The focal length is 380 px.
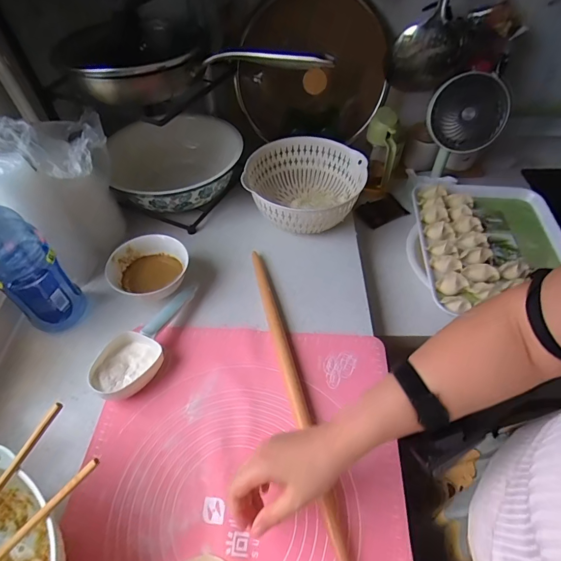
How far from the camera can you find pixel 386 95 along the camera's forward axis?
2.774ft

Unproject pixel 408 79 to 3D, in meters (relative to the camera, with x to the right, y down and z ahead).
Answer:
(0.278, -0.436, 0.817)

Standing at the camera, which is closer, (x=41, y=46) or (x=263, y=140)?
(x=41, y=46)

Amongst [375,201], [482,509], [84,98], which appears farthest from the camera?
[375,201]

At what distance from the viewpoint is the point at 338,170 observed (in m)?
0.80

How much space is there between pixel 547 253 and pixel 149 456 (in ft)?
2.54

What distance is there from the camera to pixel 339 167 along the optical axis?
78.8 centimetres

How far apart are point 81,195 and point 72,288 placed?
0.526 feet

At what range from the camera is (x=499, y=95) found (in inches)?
27.47

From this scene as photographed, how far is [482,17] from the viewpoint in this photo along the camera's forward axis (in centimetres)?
75.3

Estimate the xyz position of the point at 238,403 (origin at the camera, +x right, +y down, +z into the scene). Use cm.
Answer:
(-5.8, 17.1, 52.5)

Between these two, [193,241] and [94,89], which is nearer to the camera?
[94,89]

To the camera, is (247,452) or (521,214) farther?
(521,214)

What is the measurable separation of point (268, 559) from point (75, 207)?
1.904 ft

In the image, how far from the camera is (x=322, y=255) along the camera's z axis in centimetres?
69.7

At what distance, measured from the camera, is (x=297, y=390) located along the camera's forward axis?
0.52 meters

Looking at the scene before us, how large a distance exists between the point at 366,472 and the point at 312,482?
0.14 m

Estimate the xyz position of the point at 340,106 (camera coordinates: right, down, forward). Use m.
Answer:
(0.150, -0.432, 0.934)

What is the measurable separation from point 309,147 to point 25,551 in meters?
0.78

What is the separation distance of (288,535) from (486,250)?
56.0cm

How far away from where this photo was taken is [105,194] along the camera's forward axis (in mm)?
675

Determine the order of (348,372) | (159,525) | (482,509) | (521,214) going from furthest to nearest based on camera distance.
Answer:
(521,214)
(348,372)
(159,525)
(482,509)

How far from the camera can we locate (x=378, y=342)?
1.919 feet
